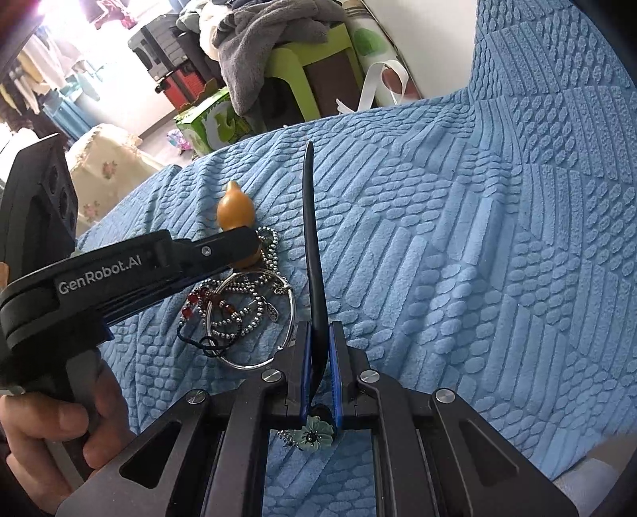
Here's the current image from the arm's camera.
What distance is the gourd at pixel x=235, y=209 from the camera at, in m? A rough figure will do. 0.16m
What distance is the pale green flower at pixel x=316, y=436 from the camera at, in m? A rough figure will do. 0.11m
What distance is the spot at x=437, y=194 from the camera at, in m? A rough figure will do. 0.15m
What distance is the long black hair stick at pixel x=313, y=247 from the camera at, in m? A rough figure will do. 0.13m
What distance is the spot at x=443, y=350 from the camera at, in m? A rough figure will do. 0.11m
